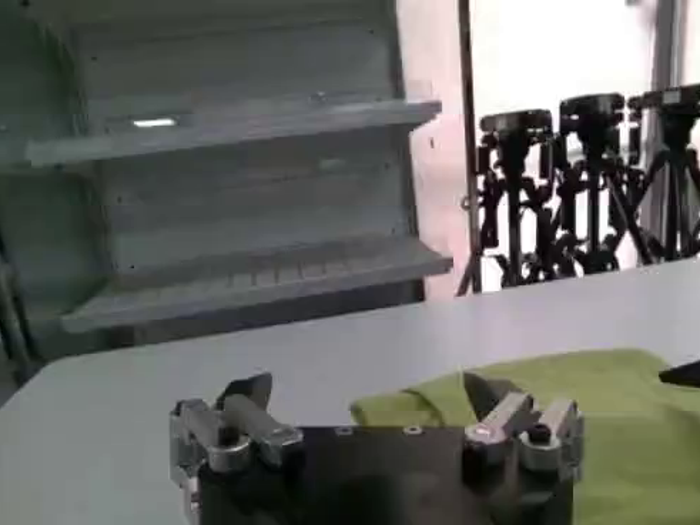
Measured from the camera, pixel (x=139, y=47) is 127 cm away.
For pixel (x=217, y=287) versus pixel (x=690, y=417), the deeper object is pixel (x=217, y=287).
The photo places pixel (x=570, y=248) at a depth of 130 cm.
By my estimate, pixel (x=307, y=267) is 119 cm from the camera.
